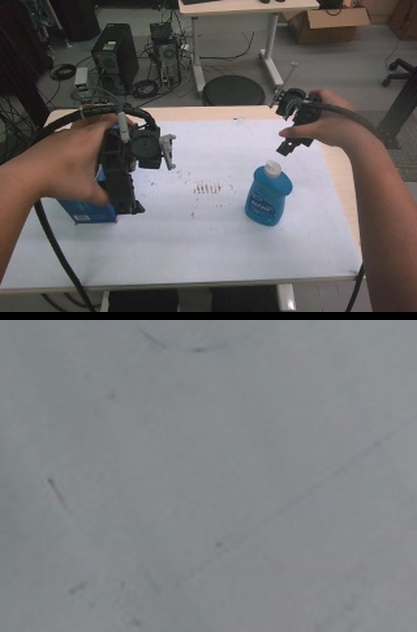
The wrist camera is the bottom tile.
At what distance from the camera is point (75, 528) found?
28.2 cm

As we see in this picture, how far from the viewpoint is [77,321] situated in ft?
0.926

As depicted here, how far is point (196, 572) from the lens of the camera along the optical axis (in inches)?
11.64

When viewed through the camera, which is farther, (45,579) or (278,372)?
(278,372)

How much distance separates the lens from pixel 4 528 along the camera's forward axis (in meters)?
0.274

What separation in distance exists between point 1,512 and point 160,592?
7.5cm

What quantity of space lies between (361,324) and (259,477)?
8.1cm

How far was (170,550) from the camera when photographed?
0.293m

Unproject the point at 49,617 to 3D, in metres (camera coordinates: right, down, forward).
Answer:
(-0.066, 0.059, 0.279)

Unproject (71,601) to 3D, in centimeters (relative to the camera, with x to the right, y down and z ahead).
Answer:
(-5.7, 5.2, 28.1)

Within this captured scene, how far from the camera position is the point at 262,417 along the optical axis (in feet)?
0.997

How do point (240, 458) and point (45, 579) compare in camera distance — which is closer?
point (45, 579)

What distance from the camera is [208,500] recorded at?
0.975 feet

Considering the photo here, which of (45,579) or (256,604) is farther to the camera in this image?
(256,604)

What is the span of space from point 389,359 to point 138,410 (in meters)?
0.115

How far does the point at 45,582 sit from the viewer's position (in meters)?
0.278

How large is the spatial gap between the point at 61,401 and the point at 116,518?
0.053m

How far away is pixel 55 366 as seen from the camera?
11.01 inches

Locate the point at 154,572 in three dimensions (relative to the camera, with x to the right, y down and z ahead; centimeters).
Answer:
(-2.3, 4.1, 29.1)

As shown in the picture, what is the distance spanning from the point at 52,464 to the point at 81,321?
0.059 m

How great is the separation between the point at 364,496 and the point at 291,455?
39 millimetres
